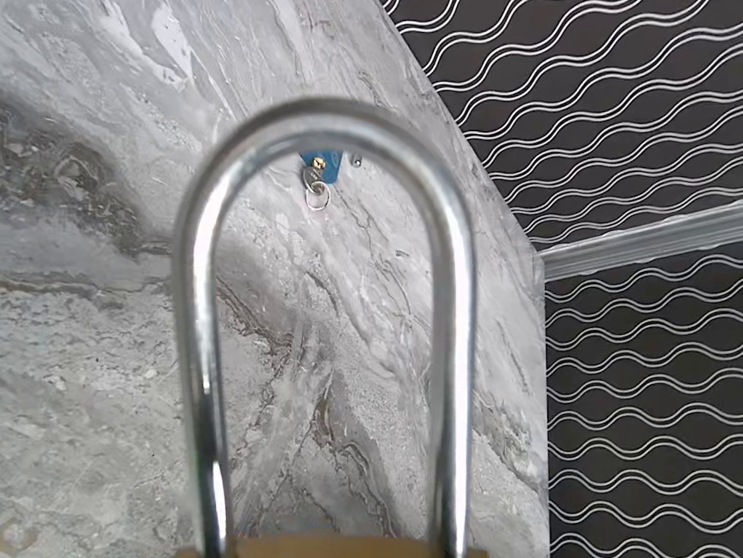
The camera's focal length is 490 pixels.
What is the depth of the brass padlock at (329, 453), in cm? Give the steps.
True span ≈ 4.7 cm
Edge pixels: (189, 453), (469, 453)
Apparent span = 469 - 189 = 280 px
Depth = focal length * true span / apparent span = 490 * 4.7 / 280 = 8.2 cm
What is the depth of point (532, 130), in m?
0.613
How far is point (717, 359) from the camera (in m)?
0.645
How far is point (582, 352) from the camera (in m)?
0.760
